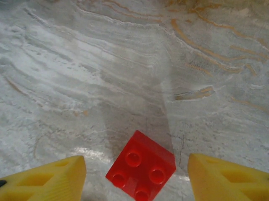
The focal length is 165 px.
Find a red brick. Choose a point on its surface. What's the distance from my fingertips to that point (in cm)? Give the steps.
Where the fingertips would meet: at (136, 162), depth ≈ 9.3 cm
Red brick: at (142, 167), depth ≈ 9.3 cm
Ahead = object depth − fingertip depth = 9.3 − 9.3 = 0.0 cm
Right of the fingertips ≈ 0.3 cm
Down from the fingertips ≈ 0.3 cm
Total distance = √(ahead² + right² + down²) = √(0.0² + 0.3² + 0.3²) = 0.4 cm
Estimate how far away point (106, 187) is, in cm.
12.2
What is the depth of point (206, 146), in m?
0.107
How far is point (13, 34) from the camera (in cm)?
12.7
